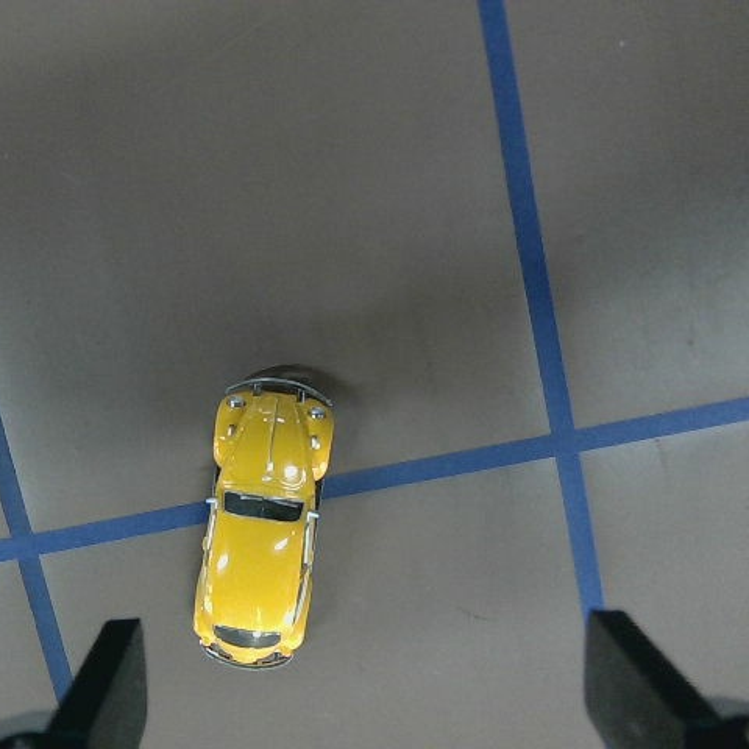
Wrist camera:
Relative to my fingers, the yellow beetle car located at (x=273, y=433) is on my left.
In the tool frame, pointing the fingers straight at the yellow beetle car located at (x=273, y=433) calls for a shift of 2.5 centimetres to the left and 2.1 centimetres up.
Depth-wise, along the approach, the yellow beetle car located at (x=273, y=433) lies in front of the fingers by 12.6 centimetres.
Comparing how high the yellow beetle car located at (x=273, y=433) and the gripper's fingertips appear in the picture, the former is higher.
